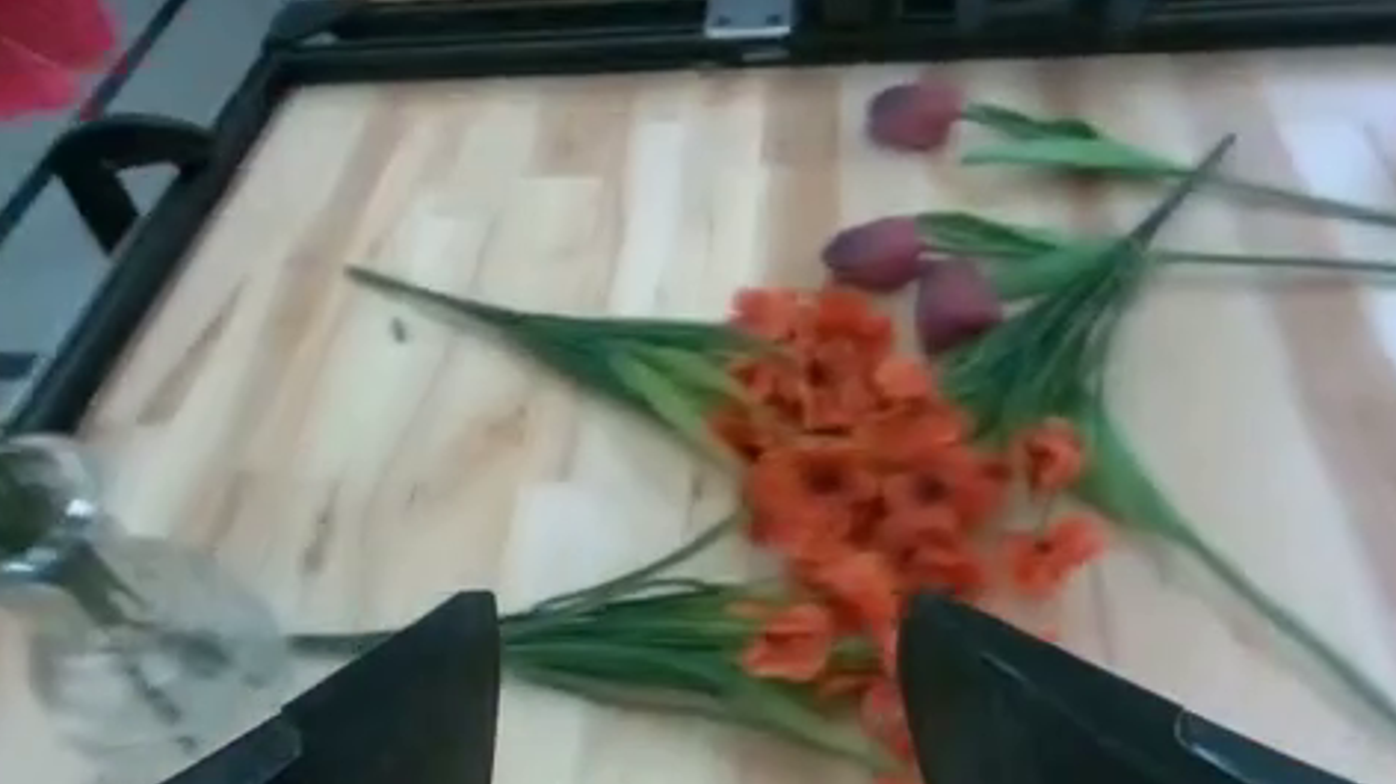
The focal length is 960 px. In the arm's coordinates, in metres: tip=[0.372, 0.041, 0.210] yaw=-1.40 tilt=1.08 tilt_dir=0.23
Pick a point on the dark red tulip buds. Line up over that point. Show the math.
Dark red tulip buds: pixel (912, 244)
Spot straight below the gripper: below the image
Error right in the image ≈ 0.107 m
Error up in the image ≈ 0.309 m
Image right, in the arm's axes = (cos(yaw), sin(yaw)) = (cos(-1.40), sin(-1.40)) = (0.170, -0.985)
Image up, in the arm's axes = (-sin(yaw), cos(yaw)) = (0.985, 0.170)
Move = error right * image right + error up * image up = 0.107 * (0.170, -0.985) + 0.309 * (0.985, 0.170) = (0.323, -0.053) m
Goal = tip + move = (0.372, 0.041) + (0.323, -0.053) = (0.695, -0.012) m
Length of the move = sqrt(0.323^2 + (-0.053)^2) = 0.327 m
Lined up already (within 0.02 m)? 0.327 >= 0.02, so no
